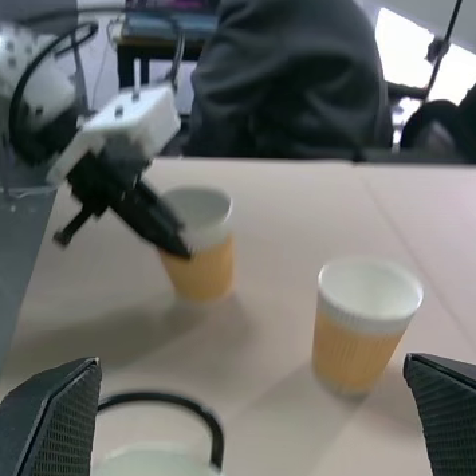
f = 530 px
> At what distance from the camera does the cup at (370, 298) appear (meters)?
0.403 meters
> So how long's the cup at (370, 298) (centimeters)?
10.1 centimeters
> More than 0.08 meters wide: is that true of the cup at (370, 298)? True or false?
False
